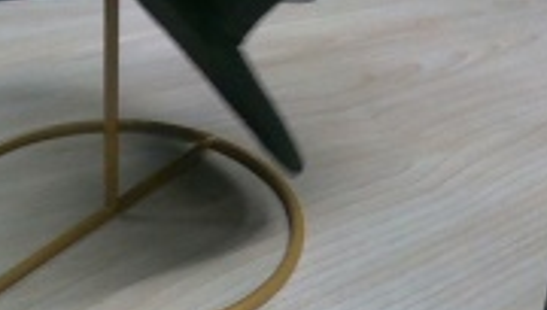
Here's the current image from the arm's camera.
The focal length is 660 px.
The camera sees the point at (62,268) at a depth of twenty-four centimetres.
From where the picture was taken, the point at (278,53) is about forty-six centimetres away.
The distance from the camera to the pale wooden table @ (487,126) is thirty-nine centimetres.
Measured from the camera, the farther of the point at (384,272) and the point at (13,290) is the point at (384,272).
